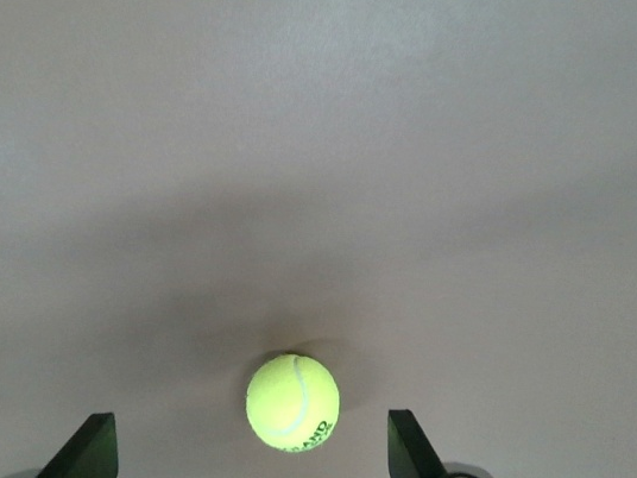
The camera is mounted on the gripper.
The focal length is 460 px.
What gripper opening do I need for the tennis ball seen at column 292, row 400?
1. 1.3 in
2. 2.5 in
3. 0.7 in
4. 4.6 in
2.
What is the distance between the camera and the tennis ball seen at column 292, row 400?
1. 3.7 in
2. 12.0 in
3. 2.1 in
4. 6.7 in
2.
